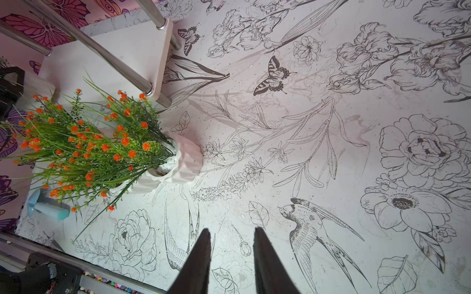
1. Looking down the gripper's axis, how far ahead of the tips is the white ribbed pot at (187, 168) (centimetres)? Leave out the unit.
19.1
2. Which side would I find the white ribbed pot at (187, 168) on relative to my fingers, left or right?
left
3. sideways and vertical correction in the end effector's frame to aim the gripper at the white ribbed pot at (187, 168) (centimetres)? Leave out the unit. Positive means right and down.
-8.2, 8.6
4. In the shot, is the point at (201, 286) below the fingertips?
yes
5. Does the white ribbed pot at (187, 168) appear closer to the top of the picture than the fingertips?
yes
